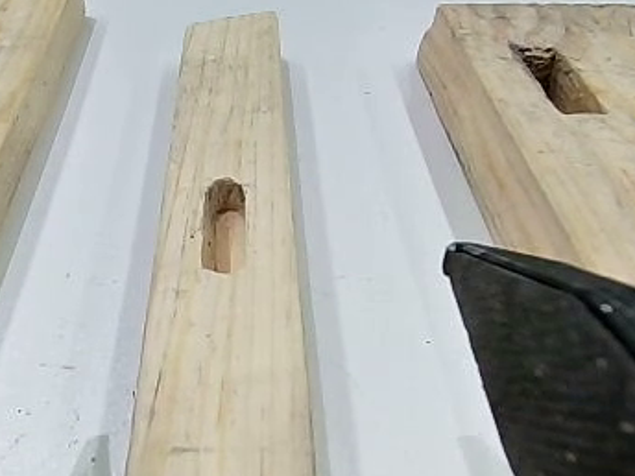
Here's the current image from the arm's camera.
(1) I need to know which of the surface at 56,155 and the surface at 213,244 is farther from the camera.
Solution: Probably the surface at 56,155.
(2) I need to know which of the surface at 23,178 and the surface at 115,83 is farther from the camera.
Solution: Probably the surface at 115,83.
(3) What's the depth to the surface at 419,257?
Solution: 0.172m.
